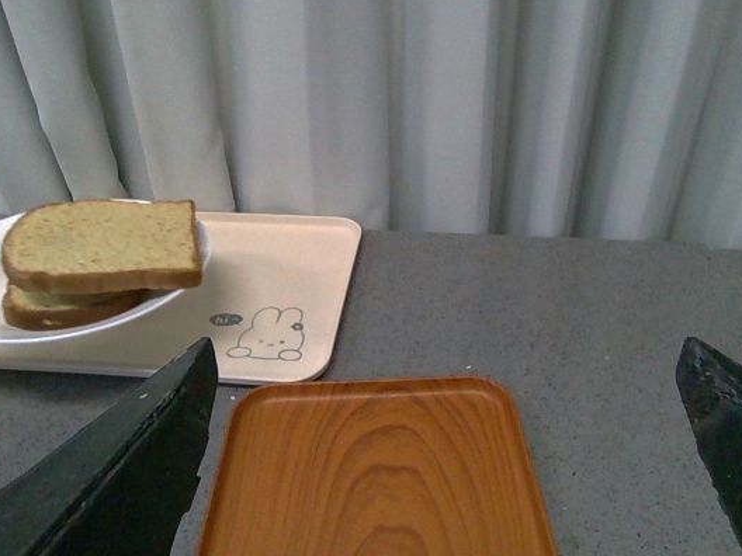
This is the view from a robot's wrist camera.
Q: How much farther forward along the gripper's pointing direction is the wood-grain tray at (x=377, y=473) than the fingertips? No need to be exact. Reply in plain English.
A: I'd say 18 centimeters.
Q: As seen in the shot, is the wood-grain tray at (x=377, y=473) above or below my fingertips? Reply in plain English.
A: The wood-grain tray at (x=377, y=473) appears below the fingertips in the shot.
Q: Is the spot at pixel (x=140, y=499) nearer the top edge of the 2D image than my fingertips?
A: No.
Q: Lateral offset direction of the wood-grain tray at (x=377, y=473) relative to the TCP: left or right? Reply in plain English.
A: Pretty sure it's left.
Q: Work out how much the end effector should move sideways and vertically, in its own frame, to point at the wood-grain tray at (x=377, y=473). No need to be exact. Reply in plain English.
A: Go 2 centimeters left and 28 centimeters down.
